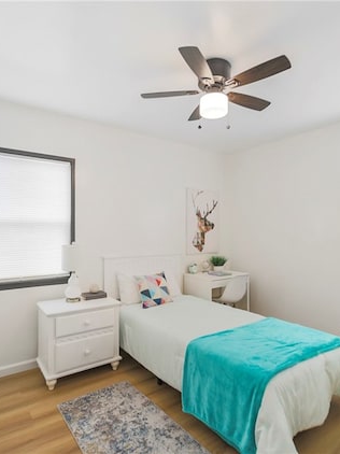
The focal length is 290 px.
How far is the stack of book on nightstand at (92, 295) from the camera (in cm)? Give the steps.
Endpoints: (82, 296), (106, 293)
True size ≈ 26.1 cm
Size in the image = √((106 − 82)² + (296 − 293)²) = 24 px
Distance = focal length × true size ÷ size in the image = 290 × 26.1 ÷ 24 = 315.4 cm
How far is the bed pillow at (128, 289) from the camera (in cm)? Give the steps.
Endpoints: (128, 273), (128, 304)
True size ≈ 35.7 cm
Size in the image = 304 − 273 = 31 px
Distance = focal length × true size ÷ size in the image = 290 × 35.7 ÷ 31 = 334.0 cm
